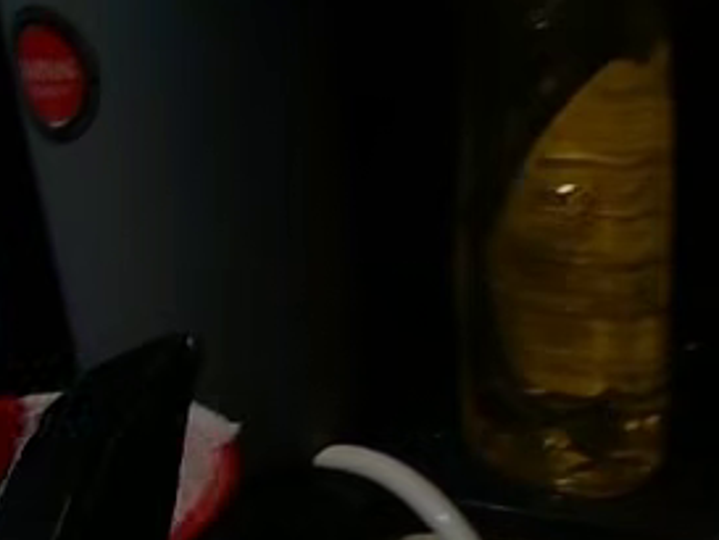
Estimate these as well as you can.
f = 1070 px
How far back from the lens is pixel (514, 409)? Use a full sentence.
The distance from the camera to pixel (514, 409) is 41.7 centimetres.
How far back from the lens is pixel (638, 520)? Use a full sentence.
The distance from the camera to pixel (638, 520) is 38.3 centimetres.
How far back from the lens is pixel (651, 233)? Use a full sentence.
The distance from the camera to pixel (651, 233) is 36.9 centimetres.
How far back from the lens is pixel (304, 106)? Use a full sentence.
The distance from the camera to pixel (304, 106) is 38.7 centimetres.
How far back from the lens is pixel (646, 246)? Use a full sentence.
The distance from the camera to pixel (646, 246) is 37.1 centimetres.
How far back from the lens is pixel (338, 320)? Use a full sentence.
The distance from the camera to pixel (338, 320) is 41.8 centimetres.
